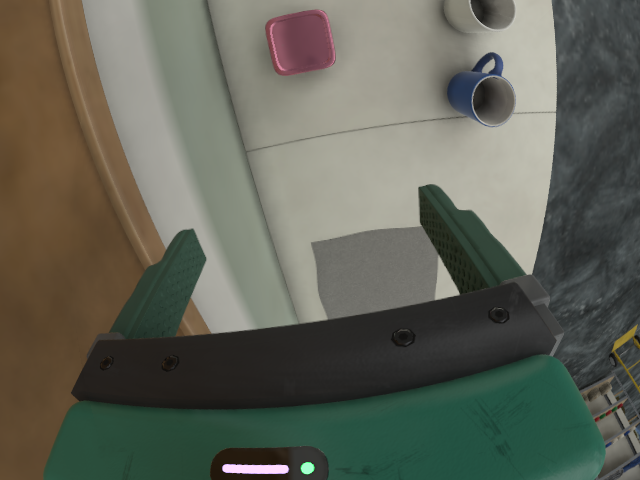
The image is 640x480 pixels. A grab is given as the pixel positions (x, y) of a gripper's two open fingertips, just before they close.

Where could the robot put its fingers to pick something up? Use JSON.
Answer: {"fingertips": [[266, 51], [336, 37]]}

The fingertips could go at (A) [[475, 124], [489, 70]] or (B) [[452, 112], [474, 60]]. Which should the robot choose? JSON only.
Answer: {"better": "A", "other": "slips"}

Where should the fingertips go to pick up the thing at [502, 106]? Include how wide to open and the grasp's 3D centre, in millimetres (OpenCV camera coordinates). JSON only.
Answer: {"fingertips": [[477, 125], [489, 70]], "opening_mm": 90, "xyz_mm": [248, -214, 403]}

